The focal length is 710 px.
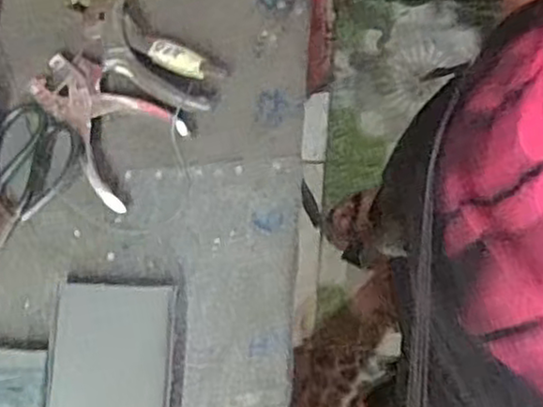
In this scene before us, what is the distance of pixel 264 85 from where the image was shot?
2.113ft

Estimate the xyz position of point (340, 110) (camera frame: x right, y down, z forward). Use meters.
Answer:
(0.146, -0.205, 1.552)

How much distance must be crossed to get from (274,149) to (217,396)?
0.217 m

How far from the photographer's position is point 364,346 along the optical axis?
1462 millimetres

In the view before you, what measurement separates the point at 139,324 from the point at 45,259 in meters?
0.108

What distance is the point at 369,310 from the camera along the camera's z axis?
147.5 centimetres

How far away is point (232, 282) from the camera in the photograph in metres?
0.612

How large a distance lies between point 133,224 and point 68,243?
63 millimetres

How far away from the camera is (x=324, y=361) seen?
1.455 m

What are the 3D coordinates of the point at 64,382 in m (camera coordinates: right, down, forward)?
(-0.175, 0.149, 0.585)

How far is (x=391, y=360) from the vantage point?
1452mm

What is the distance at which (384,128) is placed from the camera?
1546 millimetres

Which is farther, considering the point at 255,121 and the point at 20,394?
the point at 255,121

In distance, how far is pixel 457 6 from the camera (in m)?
1.576

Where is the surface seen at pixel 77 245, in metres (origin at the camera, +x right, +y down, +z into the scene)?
(-0.176, 0.037, 0.626)

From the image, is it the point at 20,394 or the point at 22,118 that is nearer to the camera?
the point at 20,394

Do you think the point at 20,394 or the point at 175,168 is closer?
the point at 20,394

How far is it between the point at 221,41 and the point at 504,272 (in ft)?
1.230

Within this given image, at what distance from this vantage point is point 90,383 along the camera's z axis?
1.931ft

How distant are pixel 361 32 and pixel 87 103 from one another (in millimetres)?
1051

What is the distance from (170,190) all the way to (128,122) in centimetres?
7.4
